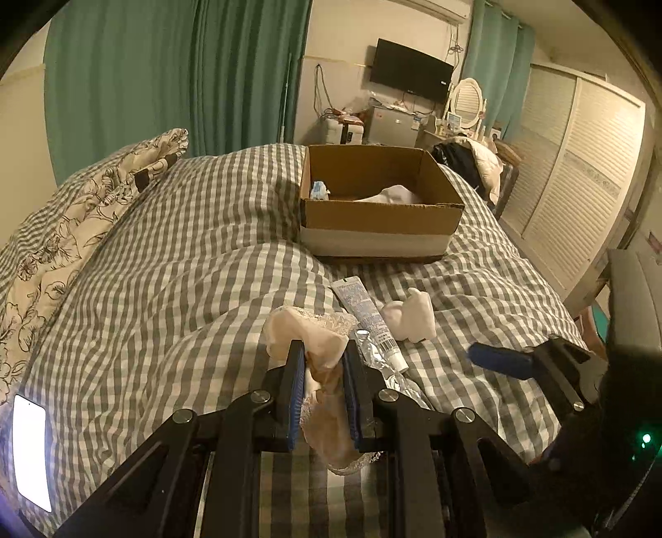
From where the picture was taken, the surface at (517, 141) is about 1726 millimetres away.
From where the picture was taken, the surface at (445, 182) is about 328 millimetres away.
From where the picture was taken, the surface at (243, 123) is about 1796 millimetres away.
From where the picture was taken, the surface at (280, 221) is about 362 millimetres away.
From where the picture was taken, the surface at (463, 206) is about 281 millimetres away.
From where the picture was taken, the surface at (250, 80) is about 1521 millimetres away.
